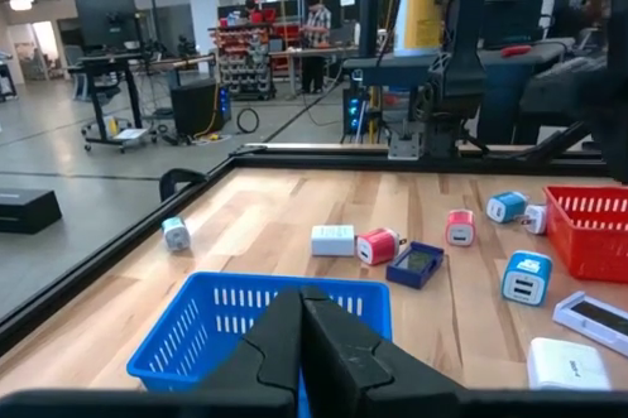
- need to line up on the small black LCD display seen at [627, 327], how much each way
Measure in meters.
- Approximately 0.259 m right and 0.114 m down.
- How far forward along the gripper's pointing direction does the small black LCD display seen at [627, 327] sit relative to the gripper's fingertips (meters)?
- 0.161 m.
